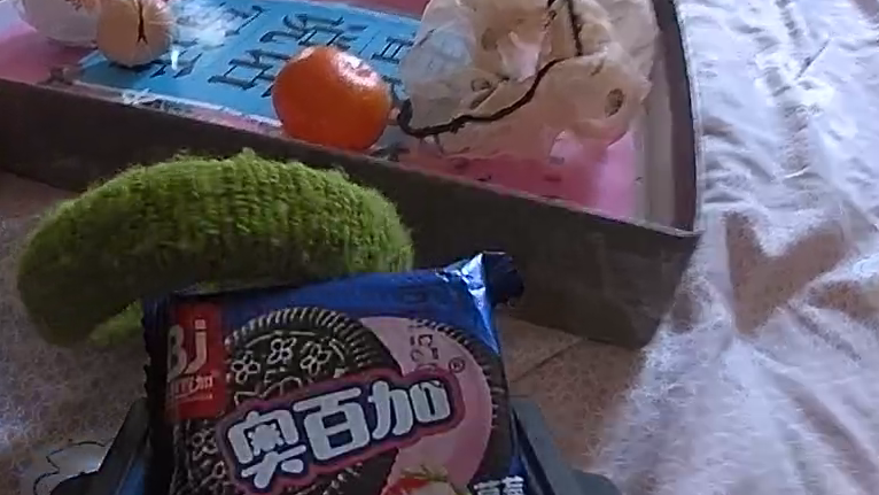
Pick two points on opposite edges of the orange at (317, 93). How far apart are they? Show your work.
Physical size ≈ 3.9 cm
Opposite edges: (276, 79), (388, 117)
Size in the image = √((388 - 276)² + (117 - 79)²) = 118 px
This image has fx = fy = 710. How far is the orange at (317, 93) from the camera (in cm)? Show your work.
Depth = focal length × physical size / size in the image = 710 × 3.9 / 118 = 23.5 cm
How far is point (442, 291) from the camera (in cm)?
11.4
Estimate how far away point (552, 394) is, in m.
0.17
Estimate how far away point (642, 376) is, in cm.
17.0
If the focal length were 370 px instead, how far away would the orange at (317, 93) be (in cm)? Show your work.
Depth = focal length × physical size / size in the image = 370 × 3.9 / 118 = 12.2 cm
